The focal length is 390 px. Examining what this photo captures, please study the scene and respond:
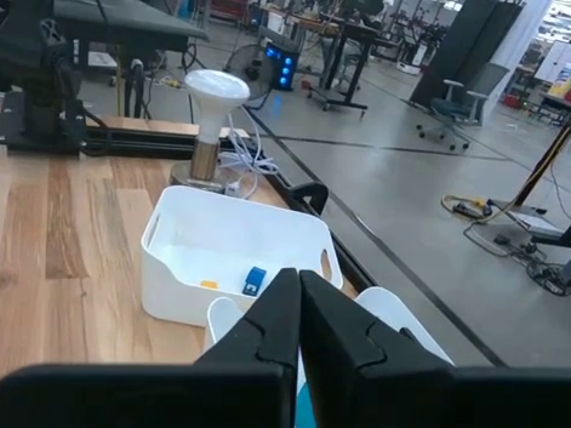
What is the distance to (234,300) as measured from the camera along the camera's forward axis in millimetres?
351

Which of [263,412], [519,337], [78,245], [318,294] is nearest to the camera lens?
[263,412]

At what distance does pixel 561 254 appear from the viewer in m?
3.346

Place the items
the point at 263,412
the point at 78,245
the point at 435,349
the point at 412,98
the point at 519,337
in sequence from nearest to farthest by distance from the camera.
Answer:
1. the point at 263,412
2. the point at 435,349
3. the point at 78,245
4. the point at 519,337
5. the point at 412,98

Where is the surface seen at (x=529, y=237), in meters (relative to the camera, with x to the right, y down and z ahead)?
(2.025, 0.194, 3.410)

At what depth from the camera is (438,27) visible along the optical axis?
5.625 m

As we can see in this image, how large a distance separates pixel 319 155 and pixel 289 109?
1.295 m

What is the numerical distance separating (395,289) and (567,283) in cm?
154.1

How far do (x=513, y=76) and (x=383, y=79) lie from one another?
181.2 centimetres

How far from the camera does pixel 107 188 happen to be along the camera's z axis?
0.556 meters

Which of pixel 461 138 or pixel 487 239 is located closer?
pixel 487 239

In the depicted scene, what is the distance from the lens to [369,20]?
16.135 feet

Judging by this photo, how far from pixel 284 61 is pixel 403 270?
362.7 cm

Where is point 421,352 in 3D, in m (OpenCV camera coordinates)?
(0.021, 0.022, 0.063)

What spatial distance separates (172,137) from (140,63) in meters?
0.861

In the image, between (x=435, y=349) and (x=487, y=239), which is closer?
(x=435, y=349)

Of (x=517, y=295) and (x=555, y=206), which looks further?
(x=555, y=206)

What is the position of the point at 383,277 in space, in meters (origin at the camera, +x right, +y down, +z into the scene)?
(0.561, 0.364, 2.312)

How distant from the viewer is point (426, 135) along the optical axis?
5387 mm

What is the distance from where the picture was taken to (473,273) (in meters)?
2.671

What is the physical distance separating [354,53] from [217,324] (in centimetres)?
574.4

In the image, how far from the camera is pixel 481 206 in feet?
12.047

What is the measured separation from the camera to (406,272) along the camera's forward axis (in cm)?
243.0
